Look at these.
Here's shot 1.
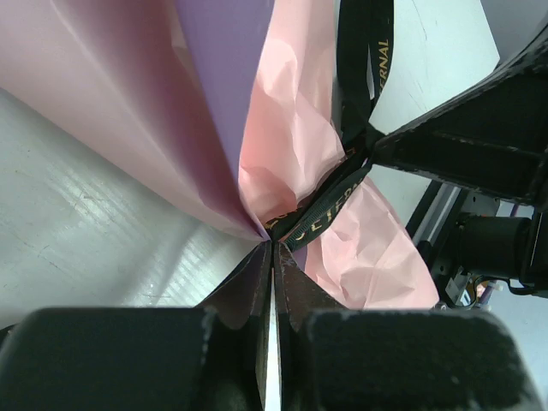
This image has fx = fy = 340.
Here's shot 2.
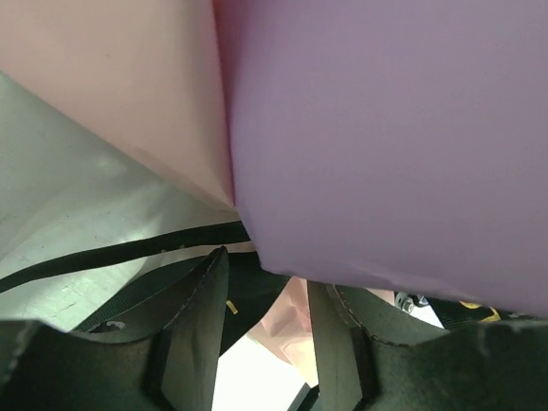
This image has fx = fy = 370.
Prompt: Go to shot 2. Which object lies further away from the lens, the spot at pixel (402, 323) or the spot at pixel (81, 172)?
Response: the spot at pixel (81, 172)

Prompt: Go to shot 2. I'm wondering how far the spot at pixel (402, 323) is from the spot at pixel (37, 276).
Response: about 4.9 inches

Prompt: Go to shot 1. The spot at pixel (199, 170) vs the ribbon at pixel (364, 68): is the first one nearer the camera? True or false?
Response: true

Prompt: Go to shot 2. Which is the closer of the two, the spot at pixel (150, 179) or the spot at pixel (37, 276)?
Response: the spot at pixel (37, 276)

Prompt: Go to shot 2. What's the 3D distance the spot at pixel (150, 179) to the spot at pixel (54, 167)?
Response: about 1.5 inches

